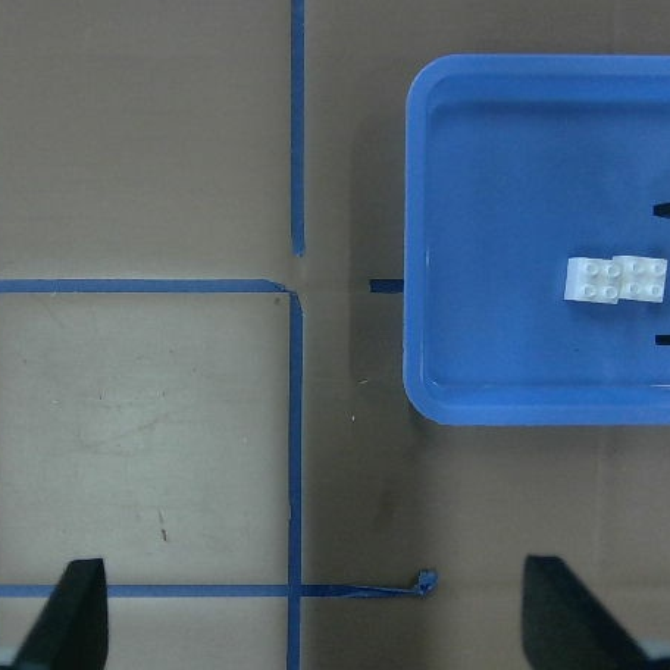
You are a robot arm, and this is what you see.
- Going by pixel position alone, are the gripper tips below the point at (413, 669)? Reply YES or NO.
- NO.
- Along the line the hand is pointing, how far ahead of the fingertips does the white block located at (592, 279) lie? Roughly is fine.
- About 35 centimetres along the axis.
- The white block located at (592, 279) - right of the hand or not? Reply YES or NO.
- YES
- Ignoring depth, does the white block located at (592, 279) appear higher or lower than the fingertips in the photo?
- In the photo, the white block located at (592, 279) appears higher than the fingertips.
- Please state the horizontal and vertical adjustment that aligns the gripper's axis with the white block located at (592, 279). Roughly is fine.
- The gripper should go 23 centimetres to the right and 5 centimetres up.
